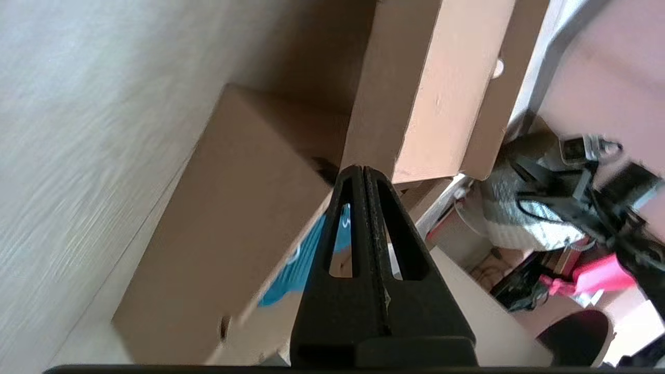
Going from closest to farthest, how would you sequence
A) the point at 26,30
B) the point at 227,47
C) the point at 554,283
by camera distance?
the point at 26,30 → the point at 227,47 → the point at 554,283

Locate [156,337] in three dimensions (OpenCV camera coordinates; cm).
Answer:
(-16.2, 13.4, 30.5)

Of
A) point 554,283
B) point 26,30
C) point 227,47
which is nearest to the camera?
point 26,30

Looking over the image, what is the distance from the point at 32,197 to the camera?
0.208 metres

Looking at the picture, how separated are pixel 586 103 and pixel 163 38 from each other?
0.994 m

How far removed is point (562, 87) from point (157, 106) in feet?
3.250

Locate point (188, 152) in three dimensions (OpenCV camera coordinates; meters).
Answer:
(-0.115, -0.031, 0.267)

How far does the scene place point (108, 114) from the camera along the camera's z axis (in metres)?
0.205

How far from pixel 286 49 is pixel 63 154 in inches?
6.58

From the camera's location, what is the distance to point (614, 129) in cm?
83.0

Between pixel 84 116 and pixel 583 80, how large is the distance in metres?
0.976

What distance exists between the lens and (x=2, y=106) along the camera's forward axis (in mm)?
169

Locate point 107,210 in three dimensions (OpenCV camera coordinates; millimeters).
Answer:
(-169, 14, 251)

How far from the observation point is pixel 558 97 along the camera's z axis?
915 millimetres

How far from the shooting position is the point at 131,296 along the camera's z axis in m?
0.323

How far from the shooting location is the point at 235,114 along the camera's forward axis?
247 millimetres

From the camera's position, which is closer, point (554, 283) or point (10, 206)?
point (10, 206)

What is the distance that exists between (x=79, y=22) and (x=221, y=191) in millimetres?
131

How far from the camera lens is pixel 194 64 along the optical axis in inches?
8.70

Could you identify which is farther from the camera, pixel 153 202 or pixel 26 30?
pixel 153 202

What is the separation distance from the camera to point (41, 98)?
177 millimetres

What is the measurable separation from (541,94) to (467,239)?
758 millimetres

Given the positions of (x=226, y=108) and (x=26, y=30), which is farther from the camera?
(x=226, y=108)
